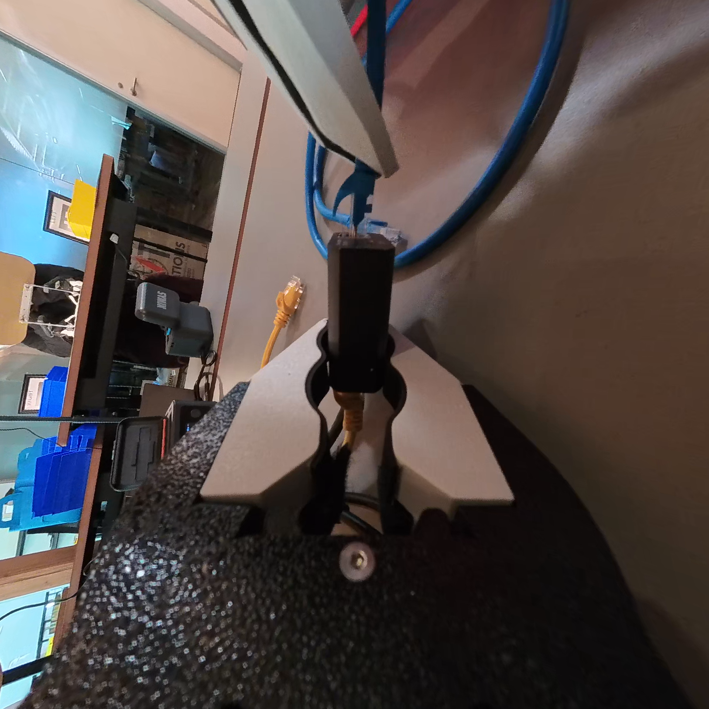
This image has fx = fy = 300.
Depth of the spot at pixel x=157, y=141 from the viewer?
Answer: 122.8 inches
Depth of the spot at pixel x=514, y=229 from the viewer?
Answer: 4.3 inches
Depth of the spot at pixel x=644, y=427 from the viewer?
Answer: 3.0 inches
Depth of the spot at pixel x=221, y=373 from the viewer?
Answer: 14.2 inches
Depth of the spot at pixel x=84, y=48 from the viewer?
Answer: 104.8 inches
